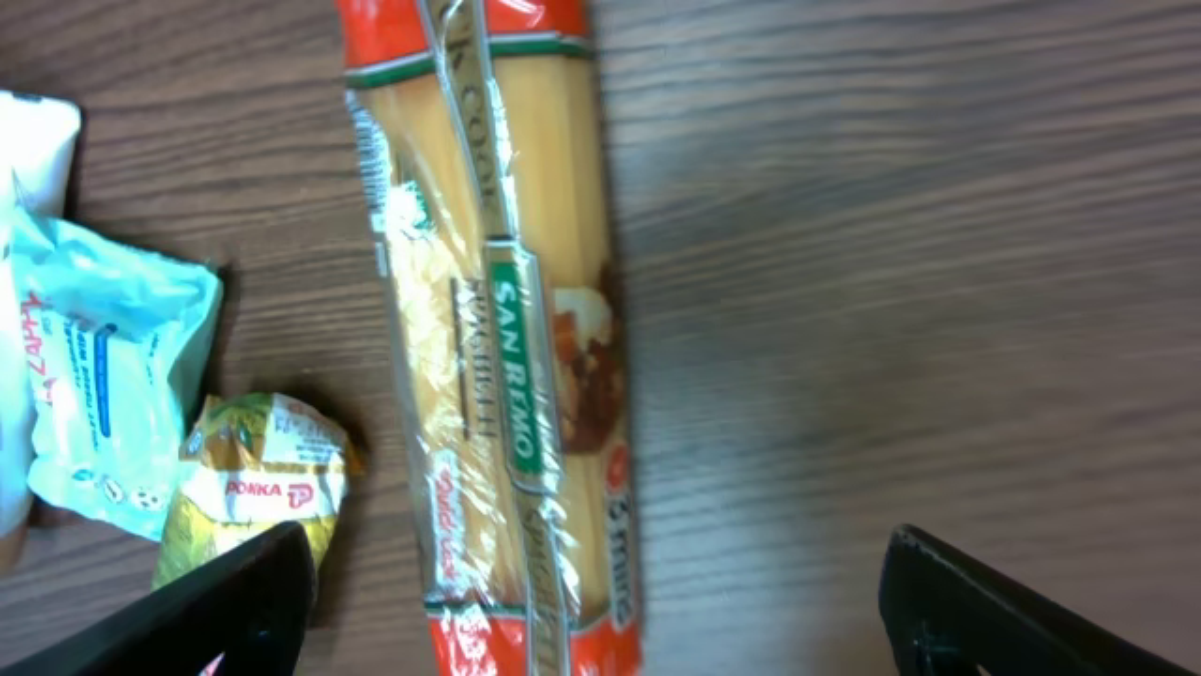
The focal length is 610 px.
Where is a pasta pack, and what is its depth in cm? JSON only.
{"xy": [470, 72], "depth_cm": 16.6}
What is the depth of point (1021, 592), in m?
0.07
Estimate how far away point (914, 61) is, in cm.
18.8
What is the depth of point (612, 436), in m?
0.20
